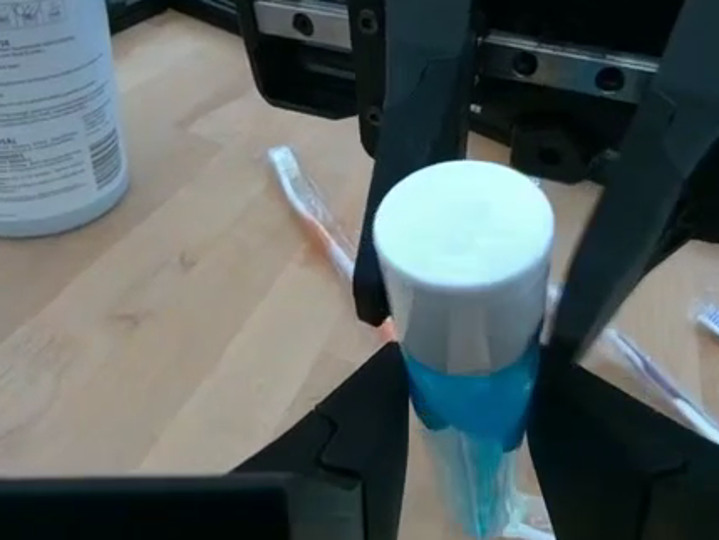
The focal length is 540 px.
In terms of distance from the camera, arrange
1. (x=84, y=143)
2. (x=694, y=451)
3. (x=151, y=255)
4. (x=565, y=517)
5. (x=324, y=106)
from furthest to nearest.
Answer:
(x=151, y=255) → (x=84, y=143) → (x=324, y=106) → (x=565, y=517) → (x=694, y=451)

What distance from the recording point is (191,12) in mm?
537

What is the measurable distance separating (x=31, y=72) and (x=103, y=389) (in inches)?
5.96

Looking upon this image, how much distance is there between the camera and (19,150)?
285 millimetres

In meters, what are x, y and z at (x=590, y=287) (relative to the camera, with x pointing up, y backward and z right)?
(-0.003, -0.080, 0.035)

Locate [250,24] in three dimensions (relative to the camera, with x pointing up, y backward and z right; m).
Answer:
(0.068, -0.152, -0.030)

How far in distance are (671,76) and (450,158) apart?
0.042 m

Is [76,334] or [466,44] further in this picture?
[76,334]

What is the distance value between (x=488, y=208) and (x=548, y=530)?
0.812ft

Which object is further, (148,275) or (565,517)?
(148,275)

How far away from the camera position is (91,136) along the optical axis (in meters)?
0.307

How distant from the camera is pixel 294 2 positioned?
145mm

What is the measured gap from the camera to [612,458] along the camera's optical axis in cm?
6.4

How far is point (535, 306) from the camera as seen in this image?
2.71 inches

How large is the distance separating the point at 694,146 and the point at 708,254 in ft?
1.403

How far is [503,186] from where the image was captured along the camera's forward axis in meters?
0.068

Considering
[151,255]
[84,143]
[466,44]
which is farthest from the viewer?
[151,255]

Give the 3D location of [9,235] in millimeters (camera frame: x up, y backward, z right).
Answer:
(19, -322, -194)

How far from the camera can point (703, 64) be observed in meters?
0.088

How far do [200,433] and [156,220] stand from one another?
0.486 ft

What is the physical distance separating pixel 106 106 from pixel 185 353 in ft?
0.464

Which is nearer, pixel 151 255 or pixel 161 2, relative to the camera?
pixel 151 255

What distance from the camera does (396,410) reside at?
0.266 feet
